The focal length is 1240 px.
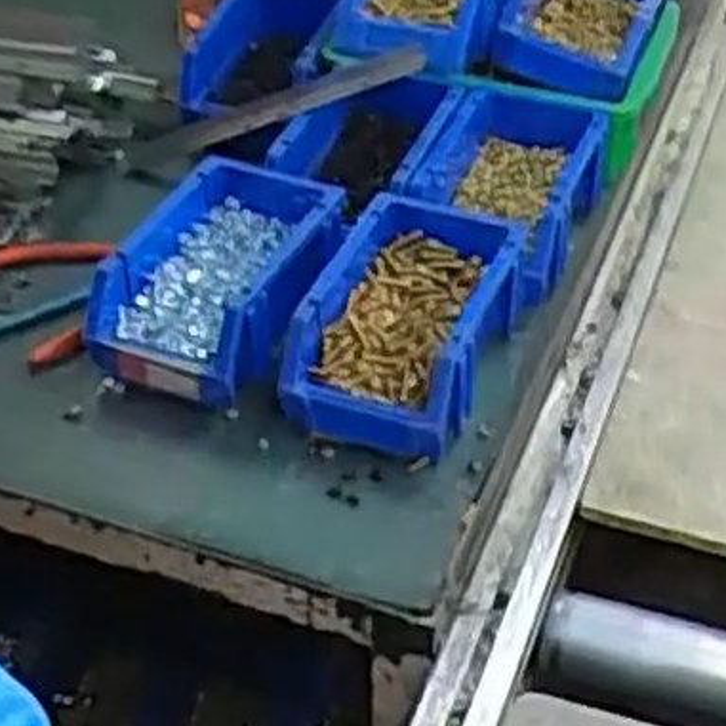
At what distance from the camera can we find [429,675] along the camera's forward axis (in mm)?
639

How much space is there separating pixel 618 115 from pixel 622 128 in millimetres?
19

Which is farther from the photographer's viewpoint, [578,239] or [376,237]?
[578,239]

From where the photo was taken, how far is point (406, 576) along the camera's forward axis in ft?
2.10

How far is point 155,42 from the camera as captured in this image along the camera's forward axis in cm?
106.0

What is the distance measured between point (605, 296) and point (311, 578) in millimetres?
328

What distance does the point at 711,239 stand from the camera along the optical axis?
2.968 ft

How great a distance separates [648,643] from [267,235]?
355mm

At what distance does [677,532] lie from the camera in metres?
0.70

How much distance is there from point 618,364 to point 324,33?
34.9 cm

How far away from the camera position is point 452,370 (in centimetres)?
67.3

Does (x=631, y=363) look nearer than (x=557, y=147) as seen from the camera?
Yes

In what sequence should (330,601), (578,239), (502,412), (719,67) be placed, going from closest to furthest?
(330,601)
(502,412)
(578,239)
(719,67)

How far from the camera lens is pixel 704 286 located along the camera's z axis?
0.86 m

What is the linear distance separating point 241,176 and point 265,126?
0.275 feet

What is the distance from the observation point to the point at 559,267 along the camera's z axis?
0.83 metres

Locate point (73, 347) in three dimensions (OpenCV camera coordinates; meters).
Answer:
(-0.179, -0.009, 0.779)

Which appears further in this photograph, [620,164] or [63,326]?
[620,164]

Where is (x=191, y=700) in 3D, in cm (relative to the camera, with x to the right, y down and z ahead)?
(-14.1, 27.9, 103.1)

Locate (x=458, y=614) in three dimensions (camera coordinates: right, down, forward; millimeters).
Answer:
(51, 134, 658)

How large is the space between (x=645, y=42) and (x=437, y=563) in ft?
1.35

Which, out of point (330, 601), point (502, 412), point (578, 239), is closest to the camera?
point (330, 601)

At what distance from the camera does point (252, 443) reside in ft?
2.42
